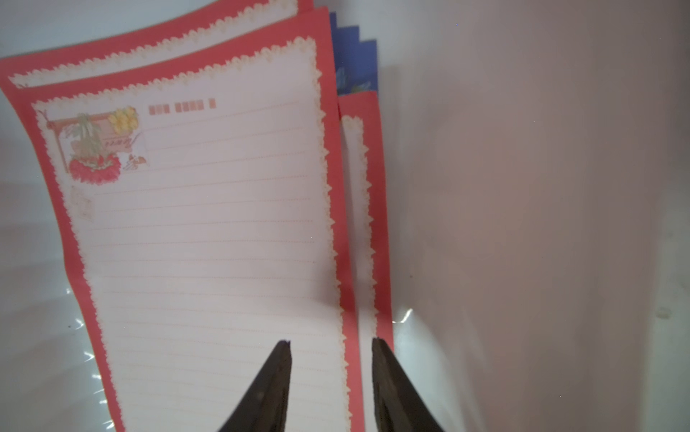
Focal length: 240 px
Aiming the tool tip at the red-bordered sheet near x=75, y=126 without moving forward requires 14 centimetres left and 7 centimetres up.
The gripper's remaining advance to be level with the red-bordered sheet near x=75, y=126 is 7 centimetres.
